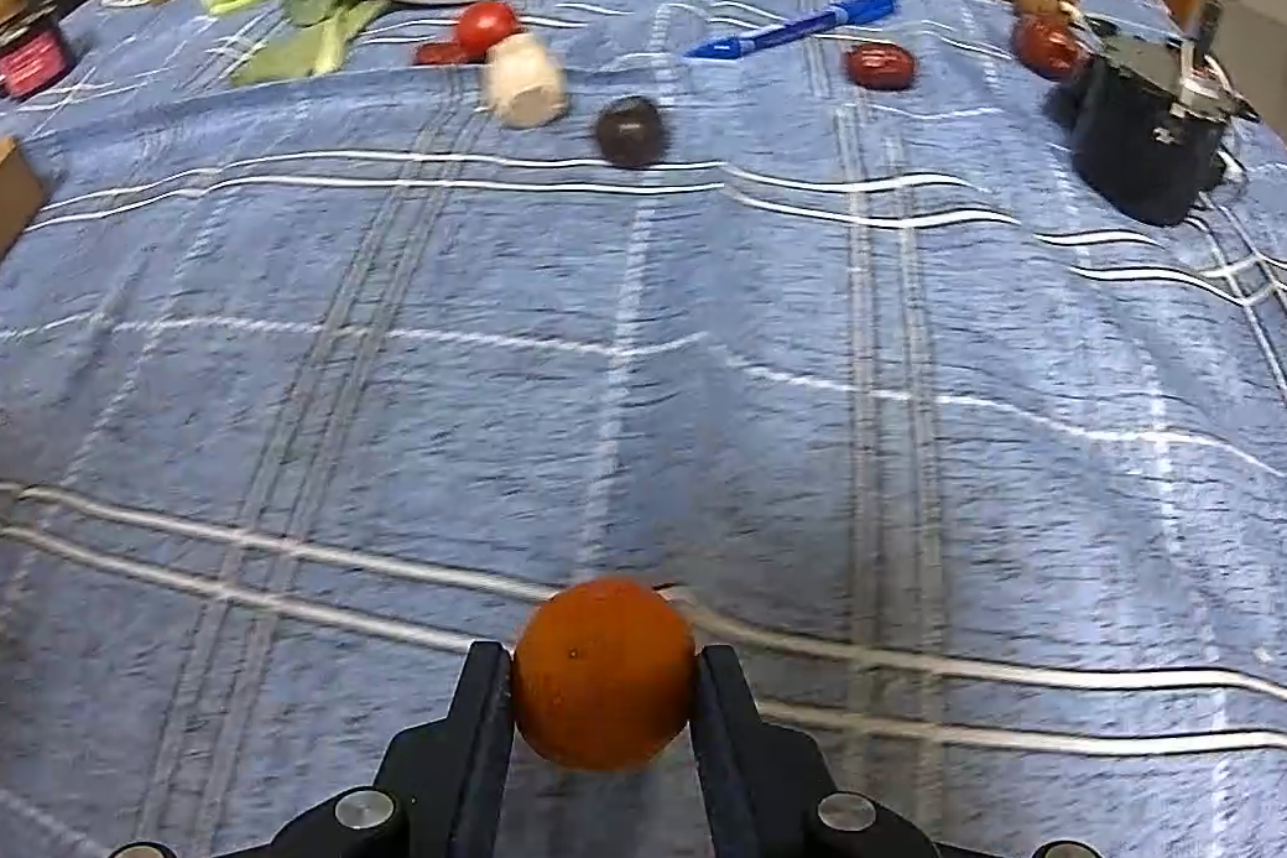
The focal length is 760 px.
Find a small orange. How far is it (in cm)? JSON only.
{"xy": [602, 660], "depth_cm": 10.7}
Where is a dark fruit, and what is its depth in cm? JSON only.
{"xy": [629, 129], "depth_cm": 23.4}
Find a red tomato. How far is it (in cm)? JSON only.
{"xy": [484, 22], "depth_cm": 28.4}
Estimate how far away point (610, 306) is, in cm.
20.9
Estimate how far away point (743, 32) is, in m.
0.294
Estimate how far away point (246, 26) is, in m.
0.364
